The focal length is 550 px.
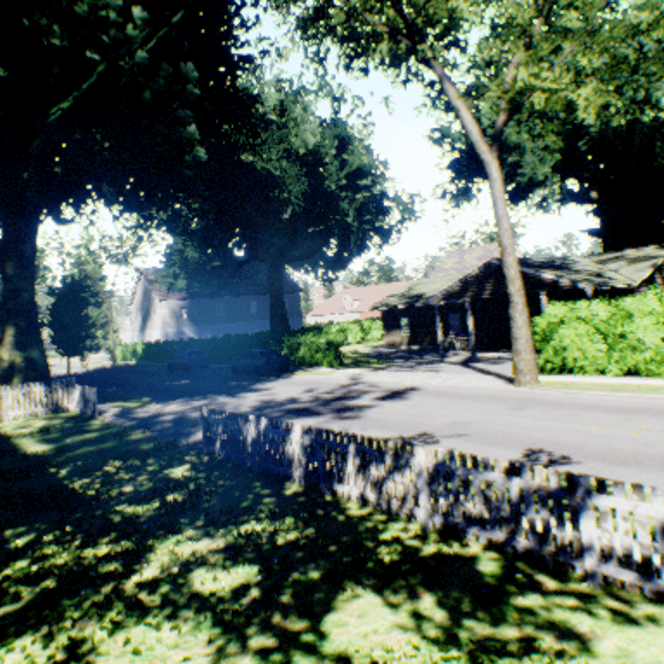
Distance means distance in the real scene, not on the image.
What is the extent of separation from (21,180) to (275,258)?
38.4 m

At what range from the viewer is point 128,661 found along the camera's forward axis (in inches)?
236

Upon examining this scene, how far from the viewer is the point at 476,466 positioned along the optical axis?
8418 mm

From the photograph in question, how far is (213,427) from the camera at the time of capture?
14.6 metres

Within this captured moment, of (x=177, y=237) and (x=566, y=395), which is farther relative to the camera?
(x=177, y=237)

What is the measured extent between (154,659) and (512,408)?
47.7 ft

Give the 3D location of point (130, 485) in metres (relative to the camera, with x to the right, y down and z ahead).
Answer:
(-4.70, 3.50, 12.60)

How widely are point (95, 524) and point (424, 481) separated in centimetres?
603

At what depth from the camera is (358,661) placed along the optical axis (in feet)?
19.4

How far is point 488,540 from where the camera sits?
28.0ft

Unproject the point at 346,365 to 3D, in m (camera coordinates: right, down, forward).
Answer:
(0.74, 2.07, 37.12)

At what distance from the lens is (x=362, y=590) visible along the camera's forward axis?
7.37 metres

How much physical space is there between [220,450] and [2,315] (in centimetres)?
1783

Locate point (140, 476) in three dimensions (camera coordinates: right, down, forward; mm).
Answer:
(-4698, 3475, 13279)

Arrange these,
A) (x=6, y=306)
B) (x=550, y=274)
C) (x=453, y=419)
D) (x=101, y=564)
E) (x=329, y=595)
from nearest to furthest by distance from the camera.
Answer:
(x=329, y=595)
(x=101, y=564)
(x=453, y=419)
(x=6, y=306)
(x=550, y=274)

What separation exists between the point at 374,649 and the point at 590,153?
44.4 meters

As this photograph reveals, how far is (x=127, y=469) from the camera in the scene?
1402cm

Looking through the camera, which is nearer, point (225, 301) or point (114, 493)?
point (114, 493)

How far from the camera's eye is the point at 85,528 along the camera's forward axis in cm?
999

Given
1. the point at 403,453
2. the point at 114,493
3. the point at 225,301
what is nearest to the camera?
the point at 403,453

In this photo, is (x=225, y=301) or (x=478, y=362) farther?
(x=225, y=301)

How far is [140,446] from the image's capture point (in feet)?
54.4

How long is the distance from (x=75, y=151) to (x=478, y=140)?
15.8 m
